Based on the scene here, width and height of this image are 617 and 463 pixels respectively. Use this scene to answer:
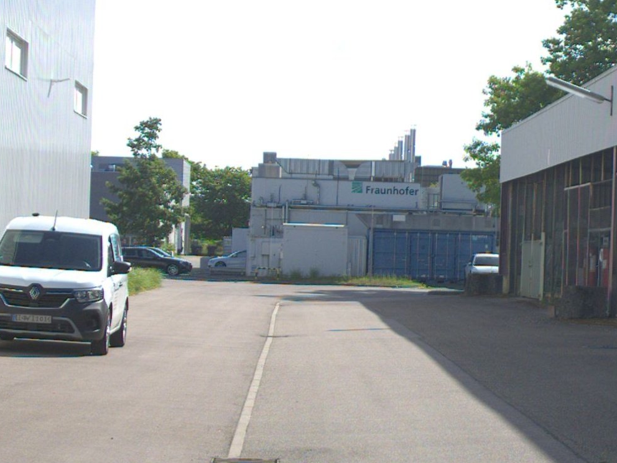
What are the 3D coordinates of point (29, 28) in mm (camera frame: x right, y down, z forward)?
(-6976, -5022, 53518)

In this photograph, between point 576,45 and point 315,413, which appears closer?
point 315,413

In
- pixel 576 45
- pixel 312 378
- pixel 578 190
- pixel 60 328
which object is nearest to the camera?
pixel 312 378

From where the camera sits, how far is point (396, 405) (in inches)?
819

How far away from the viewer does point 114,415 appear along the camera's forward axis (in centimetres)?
1909

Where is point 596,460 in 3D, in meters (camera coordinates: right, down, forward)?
(2.09, 1.65, 15.44)

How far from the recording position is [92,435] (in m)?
17.2

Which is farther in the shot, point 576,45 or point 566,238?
point 576,45

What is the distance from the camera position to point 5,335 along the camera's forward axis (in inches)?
1108

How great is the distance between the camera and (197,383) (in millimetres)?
23814

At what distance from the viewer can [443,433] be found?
17.8 meters

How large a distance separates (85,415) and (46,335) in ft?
30.3

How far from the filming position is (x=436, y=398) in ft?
71.0

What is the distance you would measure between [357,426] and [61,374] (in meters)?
5.93

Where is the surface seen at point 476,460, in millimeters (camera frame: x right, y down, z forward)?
(1228, 1659, 15544)

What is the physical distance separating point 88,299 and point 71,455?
1210cm

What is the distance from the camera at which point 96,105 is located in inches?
2784

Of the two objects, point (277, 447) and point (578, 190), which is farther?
point (578, 190)

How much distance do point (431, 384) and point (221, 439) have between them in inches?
277

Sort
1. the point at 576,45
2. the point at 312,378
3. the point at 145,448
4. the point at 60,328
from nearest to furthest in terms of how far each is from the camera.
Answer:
the point at 145,448
the point at 312,378
the point at 60,328
the point at 576,45

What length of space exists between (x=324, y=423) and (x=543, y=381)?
238 inches

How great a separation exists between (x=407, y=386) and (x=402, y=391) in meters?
0.52

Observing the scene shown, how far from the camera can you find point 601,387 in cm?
2339
